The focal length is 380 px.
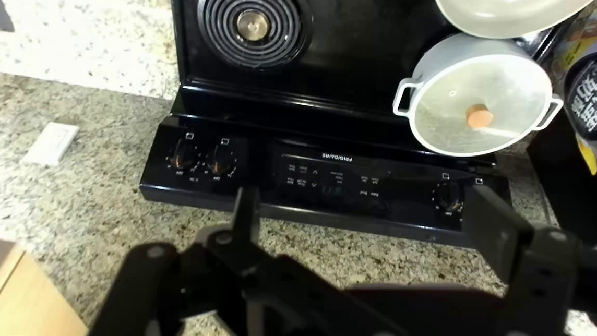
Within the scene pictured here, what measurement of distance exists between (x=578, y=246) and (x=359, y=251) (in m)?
0.703

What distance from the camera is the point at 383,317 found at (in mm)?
77

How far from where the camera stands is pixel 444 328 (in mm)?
85

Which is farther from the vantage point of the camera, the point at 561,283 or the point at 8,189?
the point at 8,189

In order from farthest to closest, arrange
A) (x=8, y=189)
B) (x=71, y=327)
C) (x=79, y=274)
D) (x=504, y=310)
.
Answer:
(x=8, y=189)
(x=79, y=274)
(x=71, y=327)
(x=504, y=310)

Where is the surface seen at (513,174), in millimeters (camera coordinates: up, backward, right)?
(-14, -939, 522)

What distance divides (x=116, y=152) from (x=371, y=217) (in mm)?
581

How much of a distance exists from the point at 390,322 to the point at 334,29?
0.765 metres

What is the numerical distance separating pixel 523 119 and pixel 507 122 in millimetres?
28

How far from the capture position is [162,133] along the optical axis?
78.5 centimetres

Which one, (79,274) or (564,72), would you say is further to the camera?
(564,72)

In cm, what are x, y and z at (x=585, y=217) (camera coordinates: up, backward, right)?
(-9.8, -76.8, 56.9)

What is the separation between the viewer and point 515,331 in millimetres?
73

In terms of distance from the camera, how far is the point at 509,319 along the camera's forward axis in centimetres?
7.7

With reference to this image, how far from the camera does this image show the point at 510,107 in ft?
2.457

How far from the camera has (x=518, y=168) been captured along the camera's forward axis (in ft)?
3.115

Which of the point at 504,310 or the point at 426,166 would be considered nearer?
the point at 504,310

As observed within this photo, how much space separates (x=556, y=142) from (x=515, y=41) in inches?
10.30

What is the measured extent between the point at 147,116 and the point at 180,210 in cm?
29.5

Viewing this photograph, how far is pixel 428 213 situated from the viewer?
31.07 inches

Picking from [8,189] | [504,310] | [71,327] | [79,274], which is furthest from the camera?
[8,189]

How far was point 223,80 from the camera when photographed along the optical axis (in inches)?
34.55

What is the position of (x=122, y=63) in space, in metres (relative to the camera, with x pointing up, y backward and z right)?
(0.254, -0.921, -0.427)
